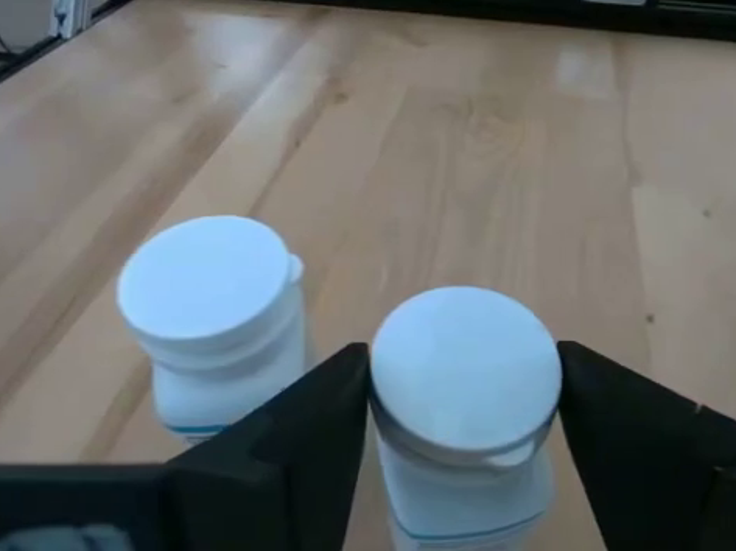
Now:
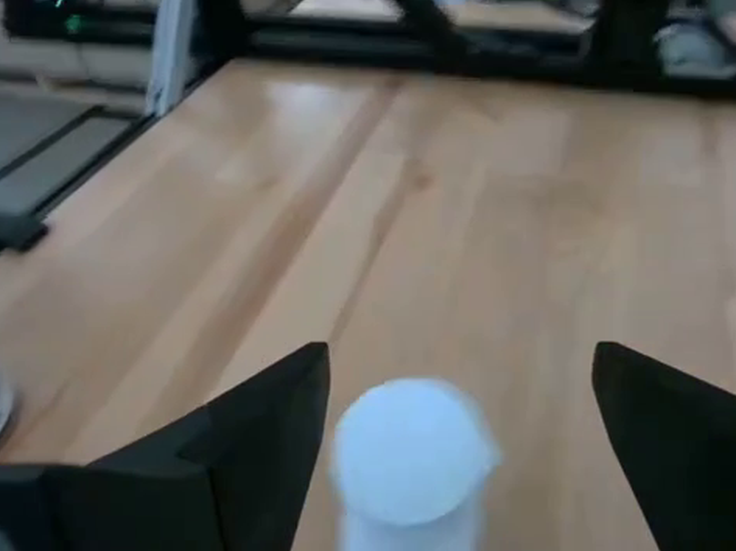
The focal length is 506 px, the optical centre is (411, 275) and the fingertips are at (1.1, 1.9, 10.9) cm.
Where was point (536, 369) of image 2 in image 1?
[447, 254]
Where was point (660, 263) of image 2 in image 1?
[571, 162]
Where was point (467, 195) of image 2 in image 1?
[387, 108]
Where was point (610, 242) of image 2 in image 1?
[523, 143]
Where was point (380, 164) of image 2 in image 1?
[299, 82]
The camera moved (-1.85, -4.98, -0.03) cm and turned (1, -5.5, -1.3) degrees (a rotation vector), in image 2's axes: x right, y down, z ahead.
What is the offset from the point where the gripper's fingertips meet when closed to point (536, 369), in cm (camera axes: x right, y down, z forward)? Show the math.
Match in image 1: (447, 254)
Lens distortion: small
With the camera's turn undone = (447, 254) rotated by (-1, 5.5, 1.3) degrees = (497, 264)
Parallax in y = 264 - 369 = -105 px
Pixels from centre = 264 - 275 = -11 px
Depth = (focal length · move down - pixels from centre · move ahead) / parallax = (506 · (-4.98) - (-11) · (-0.03)) / (-105) = (-2519.88 - 0.33) / (-105) = -2520.21 / (-105) = 24.0 cm
Right of the camera = (x - centre x) · depth / focal length = (536 - 411) · 24.0 / 506 = 5.9 cm
Down from the camera = (y - centre y) · depth / focal length = (369 - 275) · 24.0 / 506 = 4.5 cm
Offset = (right, down, depth) - fingertips = (5.9, 4.5, 24.0) - (1.1, 1.9, 10.9) = (4.8, 2.6, 13.1) cm
If I closed now, would that point be between the fingertips? no
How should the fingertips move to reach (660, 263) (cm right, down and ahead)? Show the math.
Match in image 1: (571, 162)
Lens distortion: small
With the camera's turn undone = (571, 162) rotated by (-1, 5.5, 1.3) degrees = (628, 172)
Parallax in y = 172 - 263 = -91 px
Pixels from centre = 172 - 275 = -103 px
Depth = (focal length · move down - pixels from centre · move ahead) / parallax = (506 · (-4.98) - (-103) · (-0.03)) / (-91) = (-2519.88 - 3.09) / (-91) = -2522.97 / (-91) = 27.7 cm
Right of the camera ≈ 13.8 cm
Down from the camera ≈ -0.6 cm
Offset = (right, down, depth) - fingertips = (13.8, -0.6, 27.7) - (1.1, 1.9, 10.9) = (12.7, -2.5, 16.8) cm
If I closed now, would that point be between the fingertips? no
